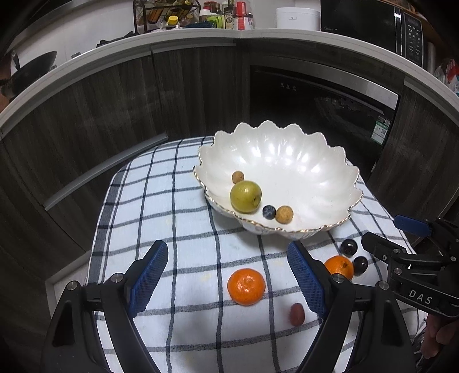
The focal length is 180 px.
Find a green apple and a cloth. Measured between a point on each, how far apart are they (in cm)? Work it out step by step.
Green apple: pixel (245, 196), depth ~ 24.9 cm
Cloth: pixel (161, 217), depth ~ 27.9 cm
Gap across the image ~ 14.1 cm
Depth gap = 27.9 - 24.9 = 3.0 cm
Straight-line distance = sqrt(gap across the image**2 + depth gap**2) = sqrt(14.1**2 + 3.0**2) = 14.4 cm
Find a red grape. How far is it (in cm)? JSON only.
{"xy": [297, 314], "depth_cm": 15.8}
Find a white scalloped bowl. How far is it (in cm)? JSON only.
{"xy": [324, 163], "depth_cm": 31.9}
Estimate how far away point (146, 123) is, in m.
0.542
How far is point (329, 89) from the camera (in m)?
0.419
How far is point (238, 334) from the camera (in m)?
0.156
